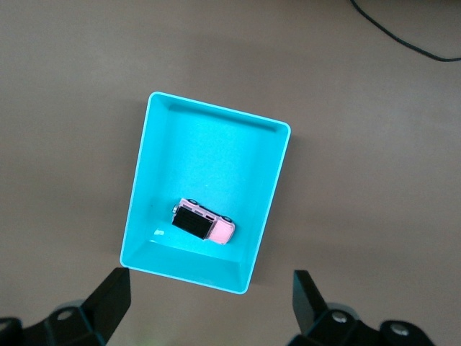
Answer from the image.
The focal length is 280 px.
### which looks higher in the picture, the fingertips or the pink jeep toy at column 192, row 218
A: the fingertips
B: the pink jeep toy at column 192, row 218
B

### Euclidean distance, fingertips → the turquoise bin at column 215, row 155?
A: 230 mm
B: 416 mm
B

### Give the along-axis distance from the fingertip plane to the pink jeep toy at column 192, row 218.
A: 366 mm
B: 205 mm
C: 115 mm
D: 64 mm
A

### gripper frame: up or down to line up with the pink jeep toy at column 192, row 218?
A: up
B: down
B

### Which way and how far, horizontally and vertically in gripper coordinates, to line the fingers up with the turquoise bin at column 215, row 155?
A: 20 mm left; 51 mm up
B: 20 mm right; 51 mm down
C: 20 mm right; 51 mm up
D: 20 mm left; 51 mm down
A

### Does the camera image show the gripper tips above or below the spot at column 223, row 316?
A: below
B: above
B

